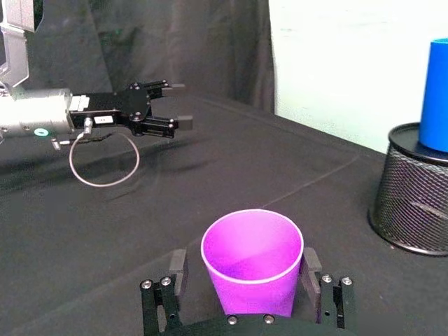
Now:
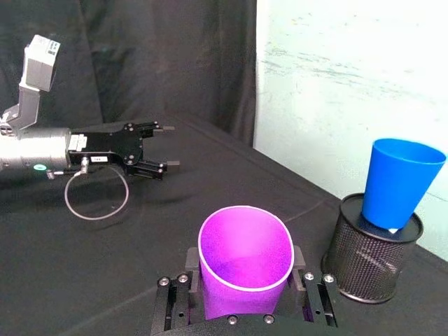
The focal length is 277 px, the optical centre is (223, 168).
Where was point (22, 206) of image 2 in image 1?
[33, 183]
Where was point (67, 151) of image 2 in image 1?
[68, 112]
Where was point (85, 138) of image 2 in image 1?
[88, 98]
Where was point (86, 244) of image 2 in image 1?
[97, 214]
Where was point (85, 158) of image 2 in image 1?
[87, 119]
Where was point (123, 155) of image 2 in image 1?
[129, 113]
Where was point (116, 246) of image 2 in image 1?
[129, 213]
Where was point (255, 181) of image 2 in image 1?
[279, 143]
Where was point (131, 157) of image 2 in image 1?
[138, 113]
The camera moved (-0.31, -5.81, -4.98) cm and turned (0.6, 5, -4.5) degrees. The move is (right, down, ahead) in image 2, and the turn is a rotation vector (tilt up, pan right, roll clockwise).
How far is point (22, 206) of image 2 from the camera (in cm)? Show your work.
In image 1: (33, 183)
Lens distortion: small
Without the rotation = (33, 183) rotated by (-0.6, -5, 4.5) degrees = (-6, 170)
Disparity in y = 170 - 206 = -36 px
Pixels from centre = 170 - 168 = 2 px
Depth = (focal length * move down - pixels from centre * move ahead) / disparity = (277 * (-5.81) - 2 * (-4.98)) / (-36) = (-1609.37 - (-9.96)) / (-36) = -1599.41 / (-36) = 44.4 cm
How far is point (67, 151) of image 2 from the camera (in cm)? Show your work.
In image 1: (68, 112)
Lens distortion: small
Without the rotation = (68, 112) rotated by (-0.6, -5, 4.5) degrees = (40, 98)
Disparity in y = 98 - 151 = -53 px
Pixels from centre = 98 - 168 = -70 px
Depth = (focal length * move down - pixels from centre * move ahead) / disparity = (277 * (-5.81) - (-70) * (-4.98)) / (-53) = (-1609.37 - 348.6) / (-53) = -1957.97 / (-53) = 36.9 cm
